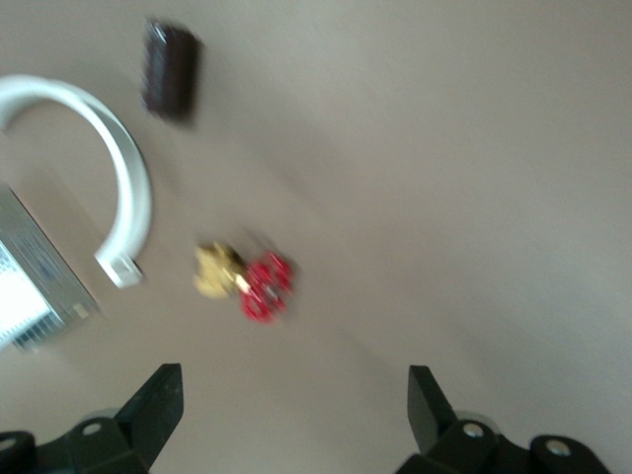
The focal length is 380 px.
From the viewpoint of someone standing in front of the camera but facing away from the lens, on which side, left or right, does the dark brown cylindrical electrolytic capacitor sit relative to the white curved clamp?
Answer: right
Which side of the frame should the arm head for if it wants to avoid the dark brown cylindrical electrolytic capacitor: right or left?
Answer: right
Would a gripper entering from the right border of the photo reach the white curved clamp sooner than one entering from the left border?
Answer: no
